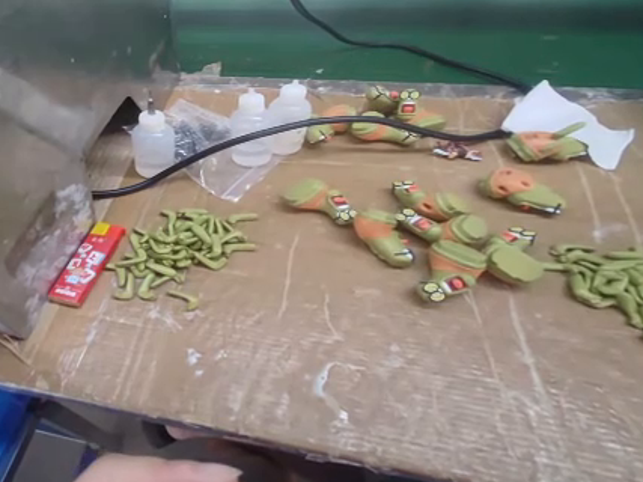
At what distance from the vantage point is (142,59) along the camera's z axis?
0.362 m

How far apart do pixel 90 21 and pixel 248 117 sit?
15.6cm

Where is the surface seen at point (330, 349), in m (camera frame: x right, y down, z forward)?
(0.001, 0.086, 0.331)

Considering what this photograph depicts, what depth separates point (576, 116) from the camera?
481 mm

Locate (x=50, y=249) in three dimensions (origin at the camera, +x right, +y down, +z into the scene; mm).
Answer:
(-176, 12, 285)

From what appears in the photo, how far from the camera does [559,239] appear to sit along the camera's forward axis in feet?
1.365

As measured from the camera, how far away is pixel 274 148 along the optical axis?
419mm

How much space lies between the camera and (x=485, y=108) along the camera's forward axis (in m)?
0.508

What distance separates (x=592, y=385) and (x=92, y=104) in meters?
0.376

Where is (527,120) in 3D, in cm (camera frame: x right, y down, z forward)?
(16.9, -14.1, 47.3)

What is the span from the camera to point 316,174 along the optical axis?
42.9 centimetres

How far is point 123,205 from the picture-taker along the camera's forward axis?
14.56 inches

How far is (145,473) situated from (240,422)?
0.134 meters

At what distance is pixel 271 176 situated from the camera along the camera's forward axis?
41.7cm

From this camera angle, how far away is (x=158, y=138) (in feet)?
1.154
